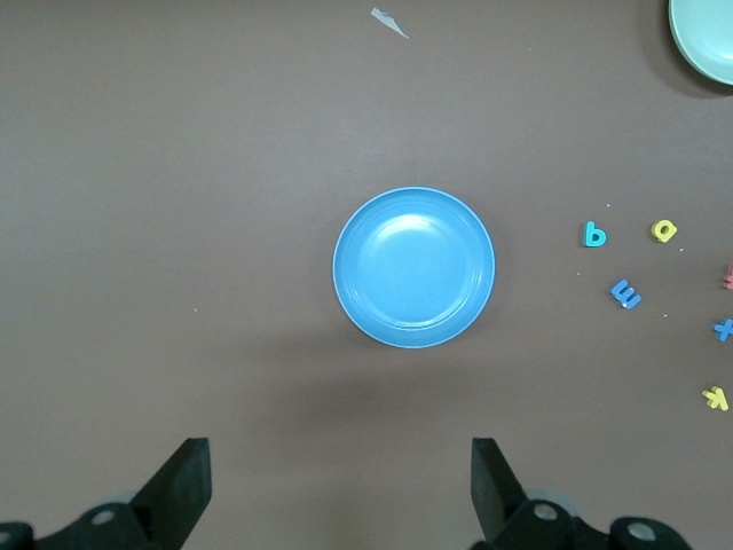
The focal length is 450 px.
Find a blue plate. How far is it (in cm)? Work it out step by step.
Location: (414, 257)
Edges: (333, 267), (494, 267)
Size in pixels = 494 − 333 = 161 px
Real size ≈ 19.6 cm
Distance = focal length × real size / size in pixels = 450 × 19.6 / 161 = 54.8 cm
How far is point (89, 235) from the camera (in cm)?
55.6
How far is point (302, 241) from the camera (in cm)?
56.0
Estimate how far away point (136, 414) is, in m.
0.58
